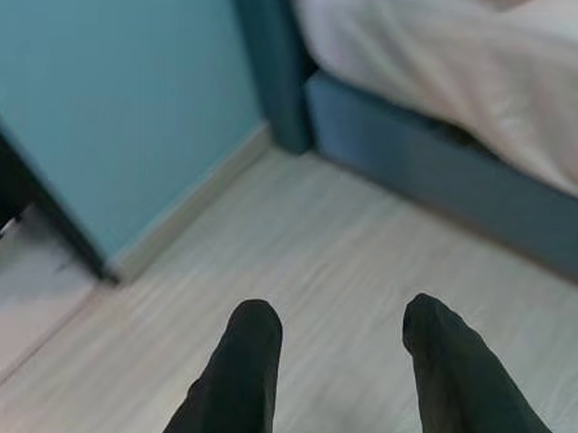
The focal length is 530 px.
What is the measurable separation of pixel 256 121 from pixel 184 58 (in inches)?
9.52

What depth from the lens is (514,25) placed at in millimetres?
622

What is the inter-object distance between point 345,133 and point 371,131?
0.07 meters

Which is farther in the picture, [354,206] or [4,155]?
[354,206]

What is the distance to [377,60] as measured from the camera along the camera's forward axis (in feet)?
2.58

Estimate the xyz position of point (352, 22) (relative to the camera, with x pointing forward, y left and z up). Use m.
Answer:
(0.775, -0.092, 0.279)

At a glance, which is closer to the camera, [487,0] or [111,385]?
[487,0]

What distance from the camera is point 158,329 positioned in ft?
3.10

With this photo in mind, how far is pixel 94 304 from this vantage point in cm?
100.4

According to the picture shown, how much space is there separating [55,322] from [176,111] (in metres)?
0.46

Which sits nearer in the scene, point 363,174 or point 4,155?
point 4,155

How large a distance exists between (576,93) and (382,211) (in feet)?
1.46

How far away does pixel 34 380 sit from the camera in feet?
3.05

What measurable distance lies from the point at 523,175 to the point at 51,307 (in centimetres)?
86.5

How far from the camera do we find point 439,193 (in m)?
0.91

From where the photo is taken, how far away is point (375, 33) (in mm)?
759

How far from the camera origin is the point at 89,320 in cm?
98.5

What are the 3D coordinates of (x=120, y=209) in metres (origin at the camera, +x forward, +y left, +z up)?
(0.925, 0.291, 0.012)

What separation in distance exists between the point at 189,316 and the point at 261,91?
0.44 m

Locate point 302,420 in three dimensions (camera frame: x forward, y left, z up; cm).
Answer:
(79.8, -2.0, -31.2)

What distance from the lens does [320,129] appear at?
3.349 feet
